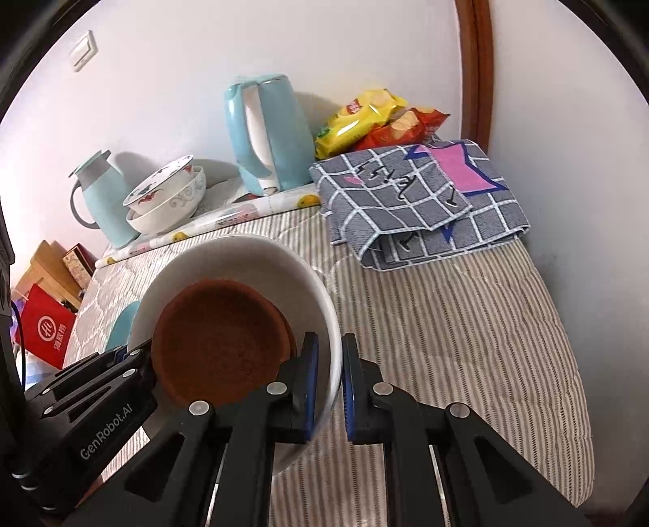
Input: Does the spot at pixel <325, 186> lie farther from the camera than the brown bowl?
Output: Yes.
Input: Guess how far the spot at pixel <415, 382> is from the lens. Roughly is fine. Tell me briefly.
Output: 8 in or so.
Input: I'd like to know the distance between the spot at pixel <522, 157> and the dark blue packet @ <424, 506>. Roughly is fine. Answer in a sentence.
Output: This photo doesn't show any dark blue packet.
